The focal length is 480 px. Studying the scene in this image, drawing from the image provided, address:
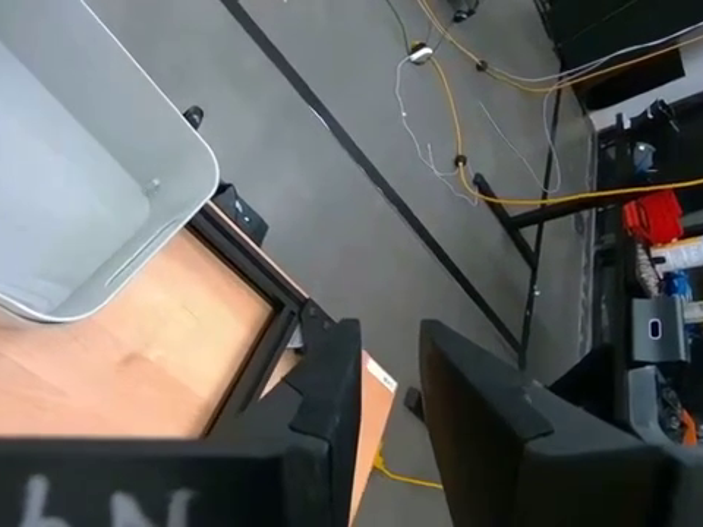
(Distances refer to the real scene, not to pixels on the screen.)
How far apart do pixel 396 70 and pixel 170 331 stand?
2.426 metres

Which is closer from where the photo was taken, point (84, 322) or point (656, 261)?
point (84, 322)

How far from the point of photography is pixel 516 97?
143.74 inches

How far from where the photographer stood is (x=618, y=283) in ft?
5.625

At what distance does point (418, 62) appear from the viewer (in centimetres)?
268.8

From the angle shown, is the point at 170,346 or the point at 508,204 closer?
the point at 170,346

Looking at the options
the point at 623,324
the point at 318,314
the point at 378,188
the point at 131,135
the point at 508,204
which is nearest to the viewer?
the point at 131,135

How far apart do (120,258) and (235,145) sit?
144.1 cm

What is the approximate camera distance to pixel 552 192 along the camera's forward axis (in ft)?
12.569

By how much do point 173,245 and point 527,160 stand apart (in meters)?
3.612

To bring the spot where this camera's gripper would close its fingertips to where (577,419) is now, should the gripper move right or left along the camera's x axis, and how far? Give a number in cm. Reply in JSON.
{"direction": "right", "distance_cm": 2.1}

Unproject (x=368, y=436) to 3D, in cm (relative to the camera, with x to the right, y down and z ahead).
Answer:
(1.7, 17.6, 48.2)

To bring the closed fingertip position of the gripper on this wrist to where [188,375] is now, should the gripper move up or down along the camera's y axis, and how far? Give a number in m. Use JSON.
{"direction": "down", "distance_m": 0.066}

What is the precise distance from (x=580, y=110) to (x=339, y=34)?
3.678 m

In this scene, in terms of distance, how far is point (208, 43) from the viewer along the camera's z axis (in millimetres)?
1657

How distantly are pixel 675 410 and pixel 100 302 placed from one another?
5.640 ft

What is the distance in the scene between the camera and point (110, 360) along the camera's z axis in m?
0.318

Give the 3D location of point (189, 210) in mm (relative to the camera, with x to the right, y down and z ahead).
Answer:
(-96, -32, 282)

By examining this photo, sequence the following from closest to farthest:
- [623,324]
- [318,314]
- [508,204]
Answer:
1. [318,314]
2. [623,324]
3. [508,204]

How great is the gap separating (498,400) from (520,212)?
10.948 ft

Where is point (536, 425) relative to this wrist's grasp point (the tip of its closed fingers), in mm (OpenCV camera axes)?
(15, 2, -48)

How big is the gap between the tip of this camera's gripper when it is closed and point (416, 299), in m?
2.171

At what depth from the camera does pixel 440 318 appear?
2360 millimetres

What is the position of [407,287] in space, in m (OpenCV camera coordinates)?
(0.259, 0.112, 2.214)

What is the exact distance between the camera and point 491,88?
10.973ft

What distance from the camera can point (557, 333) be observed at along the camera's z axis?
11.036 ft

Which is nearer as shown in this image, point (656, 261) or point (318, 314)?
point (318, 314)
